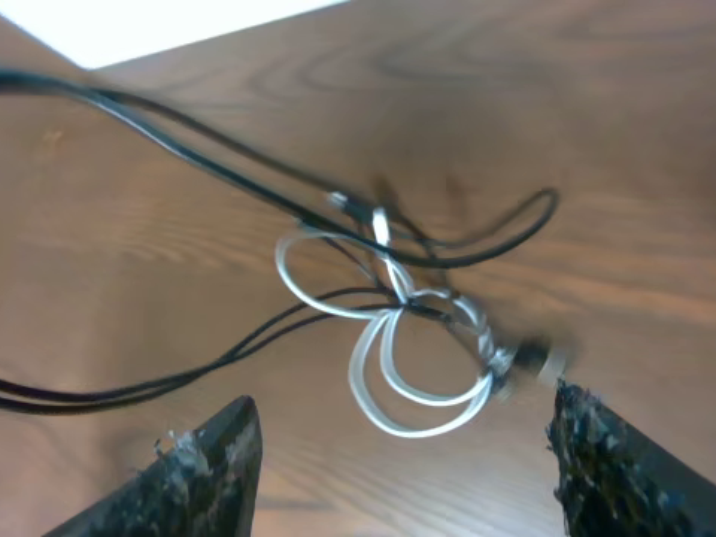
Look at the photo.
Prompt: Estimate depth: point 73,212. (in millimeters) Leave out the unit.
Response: 791

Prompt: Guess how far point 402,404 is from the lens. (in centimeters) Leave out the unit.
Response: 37.9

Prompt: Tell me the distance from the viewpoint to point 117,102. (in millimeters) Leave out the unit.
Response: 835

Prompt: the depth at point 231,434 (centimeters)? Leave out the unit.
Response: 8.0

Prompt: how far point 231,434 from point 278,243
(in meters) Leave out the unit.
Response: 0.440

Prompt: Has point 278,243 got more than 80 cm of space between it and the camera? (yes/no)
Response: No.

